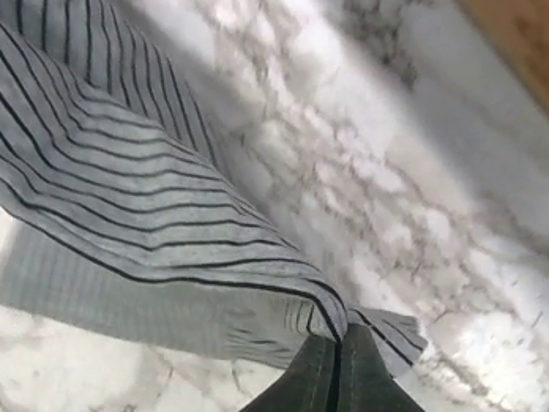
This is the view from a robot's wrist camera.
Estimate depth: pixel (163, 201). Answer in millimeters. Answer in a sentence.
The depth is 162 millimetres.
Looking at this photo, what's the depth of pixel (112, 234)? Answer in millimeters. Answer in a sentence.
It's roughly 159 millimetres from the lens.
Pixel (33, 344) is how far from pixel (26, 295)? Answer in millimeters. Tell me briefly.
About 30 millimetres apart.
